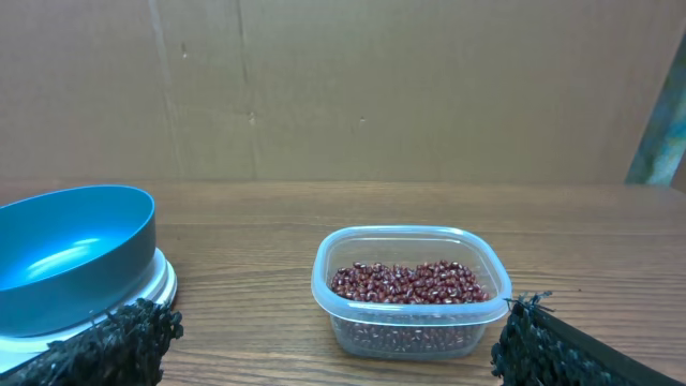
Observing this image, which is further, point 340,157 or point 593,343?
point 340,157

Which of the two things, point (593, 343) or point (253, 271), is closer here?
point (593, 343)

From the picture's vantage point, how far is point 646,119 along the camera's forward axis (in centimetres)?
56.5

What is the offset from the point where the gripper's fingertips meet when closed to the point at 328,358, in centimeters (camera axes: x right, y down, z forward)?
(-1.0, 10.9, 20.2)

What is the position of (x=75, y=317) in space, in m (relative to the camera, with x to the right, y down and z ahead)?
(-0.206, 0.099, 0.268)

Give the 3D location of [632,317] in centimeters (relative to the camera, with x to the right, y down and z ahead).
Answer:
(28.2, 12.2, 33.2)

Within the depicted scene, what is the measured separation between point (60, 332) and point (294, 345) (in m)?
0.186

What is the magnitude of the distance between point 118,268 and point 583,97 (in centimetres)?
67.0

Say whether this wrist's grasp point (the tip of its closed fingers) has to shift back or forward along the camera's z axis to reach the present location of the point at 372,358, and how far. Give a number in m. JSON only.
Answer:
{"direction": "forward", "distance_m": 0.200}

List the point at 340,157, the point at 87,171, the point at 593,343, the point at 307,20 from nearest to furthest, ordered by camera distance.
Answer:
1. the point at 593,343
2. the point at 307,20
3. the point at 340,157
4. the point at 87,171

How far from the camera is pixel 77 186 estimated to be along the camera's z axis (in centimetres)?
64.0

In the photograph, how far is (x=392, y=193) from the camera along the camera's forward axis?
59.0cm

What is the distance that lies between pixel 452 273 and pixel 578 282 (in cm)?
16.3

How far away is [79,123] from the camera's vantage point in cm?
62.3

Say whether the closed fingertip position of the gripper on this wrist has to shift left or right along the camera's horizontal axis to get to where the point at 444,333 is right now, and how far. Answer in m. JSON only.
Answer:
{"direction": "right", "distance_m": 0.079}

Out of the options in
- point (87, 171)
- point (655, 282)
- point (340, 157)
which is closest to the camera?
point (655, 282)

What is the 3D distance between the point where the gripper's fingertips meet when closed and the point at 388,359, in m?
0.231

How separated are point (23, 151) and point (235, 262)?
0.551 m

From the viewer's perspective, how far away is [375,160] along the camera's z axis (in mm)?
622

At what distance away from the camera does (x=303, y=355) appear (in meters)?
0.300

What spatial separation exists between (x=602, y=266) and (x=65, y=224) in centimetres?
60.2

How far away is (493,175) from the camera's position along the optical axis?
62.2 centimetres

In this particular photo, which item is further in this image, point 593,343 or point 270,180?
point 270,180

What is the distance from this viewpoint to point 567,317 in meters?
0.333

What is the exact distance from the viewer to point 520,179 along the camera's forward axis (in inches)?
24.48

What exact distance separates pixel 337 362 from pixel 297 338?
0.045 metres

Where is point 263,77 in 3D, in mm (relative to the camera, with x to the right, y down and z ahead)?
(-126, -187, 572)
